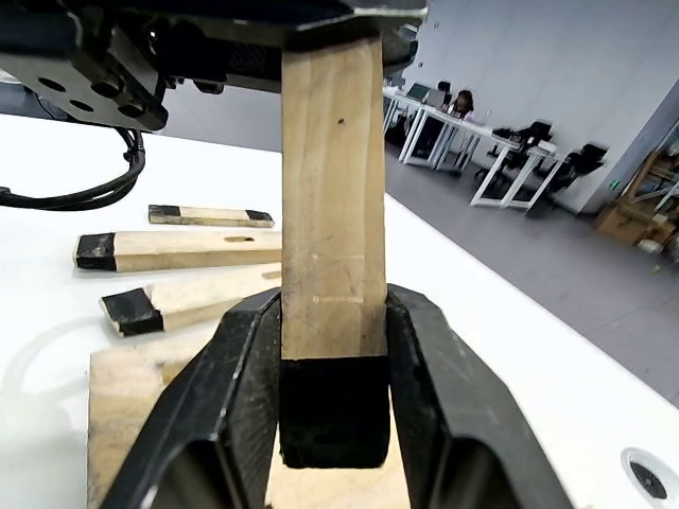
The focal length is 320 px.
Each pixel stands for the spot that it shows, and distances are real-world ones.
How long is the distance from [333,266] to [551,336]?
15.46 inches

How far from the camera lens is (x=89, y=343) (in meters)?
0.21

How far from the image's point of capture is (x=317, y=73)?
9.5 cm

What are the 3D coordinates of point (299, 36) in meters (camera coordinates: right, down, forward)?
(-0.010, -0.067, 0.091)

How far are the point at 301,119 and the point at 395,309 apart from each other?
2.43 inches

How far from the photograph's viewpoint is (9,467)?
0.490 feet

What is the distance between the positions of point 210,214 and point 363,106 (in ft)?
1.02

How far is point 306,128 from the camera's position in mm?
95

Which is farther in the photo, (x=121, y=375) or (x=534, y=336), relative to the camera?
(x=534, y=336)

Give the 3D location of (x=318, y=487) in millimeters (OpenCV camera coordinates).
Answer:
(-8, 103, 157)

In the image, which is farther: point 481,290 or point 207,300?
point 481,290

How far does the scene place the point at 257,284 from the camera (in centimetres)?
27.3

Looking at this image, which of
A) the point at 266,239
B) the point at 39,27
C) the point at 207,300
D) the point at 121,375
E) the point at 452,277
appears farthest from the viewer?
the point at 452,277

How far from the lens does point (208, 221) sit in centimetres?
36.2

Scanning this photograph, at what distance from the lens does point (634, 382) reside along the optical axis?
0.35m

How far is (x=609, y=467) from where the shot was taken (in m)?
0.25

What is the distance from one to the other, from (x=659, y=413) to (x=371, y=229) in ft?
1.37

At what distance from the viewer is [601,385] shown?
1.086 feet

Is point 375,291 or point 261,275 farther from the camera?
point 261,275

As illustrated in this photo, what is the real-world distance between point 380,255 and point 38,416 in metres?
0.21

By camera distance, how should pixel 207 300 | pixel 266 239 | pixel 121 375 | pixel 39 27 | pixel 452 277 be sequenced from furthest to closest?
1. pixel 452 277
2. pixel 266 239
3. pixel 207 300
4. pixel 121 375
5. pixel 39 27

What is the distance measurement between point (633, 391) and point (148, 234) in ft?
1.68

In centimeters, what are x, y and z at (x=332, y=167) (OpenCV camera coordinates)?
(-0.1, -3.2, 9.4)
